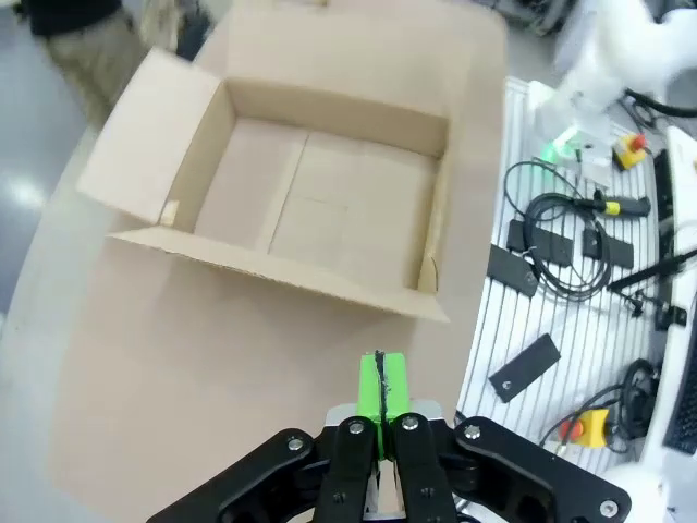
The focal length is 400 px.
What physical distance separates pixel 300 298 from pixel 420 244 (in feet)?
0.637

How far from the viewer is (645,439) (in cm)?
61.5

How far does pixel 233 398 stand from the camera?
51.4 cm

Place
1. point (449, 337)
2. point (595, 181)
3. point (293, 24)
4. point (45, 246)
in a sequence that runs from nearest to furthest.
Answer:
1. point (293, 24)
2. point (449, 337)
3. point (595, 181)
4. point (45, 246)

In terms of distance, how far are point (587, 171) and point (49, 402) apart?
2042 millimetres

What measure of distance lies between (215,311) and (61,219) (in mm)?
1485

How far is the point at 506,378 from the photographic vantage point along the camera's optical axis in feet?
2.194

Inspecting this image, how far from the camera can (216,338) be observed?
1.749 ft

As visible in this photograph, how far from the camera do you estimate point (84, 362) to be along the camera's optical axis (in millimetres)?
509

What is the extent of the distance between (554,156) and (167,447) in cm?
95.2

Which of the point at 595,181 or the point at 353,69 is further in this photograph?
the point at 595,181

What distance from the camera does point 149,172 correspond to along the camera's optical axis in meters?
0.459

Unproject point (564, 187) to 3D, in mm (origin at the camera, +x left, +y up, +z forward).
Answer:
(-496, 176, 791)

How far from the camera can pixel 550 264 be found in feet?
2.423

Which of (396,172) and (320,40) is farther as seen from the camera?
(396,172)

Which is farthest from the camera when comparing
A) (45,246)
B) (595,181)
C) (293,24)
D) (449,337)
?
(45,246)

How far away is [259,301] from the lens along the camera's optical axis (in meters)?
0.549

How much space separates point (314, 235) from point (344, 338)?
0.508ft

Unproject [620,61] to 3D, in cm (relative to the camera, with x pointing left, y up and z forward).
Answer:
(-47.4, 35.3, 49.8)

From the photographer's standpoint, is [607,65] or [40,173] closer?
[607,65]

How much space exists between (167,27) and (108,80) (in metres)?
0.403

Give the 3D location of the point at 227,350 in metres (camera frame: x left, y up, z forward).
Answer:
(0.167, -0.119, 0.530)

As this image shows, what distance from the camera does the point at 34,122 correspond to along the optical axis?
1.620m
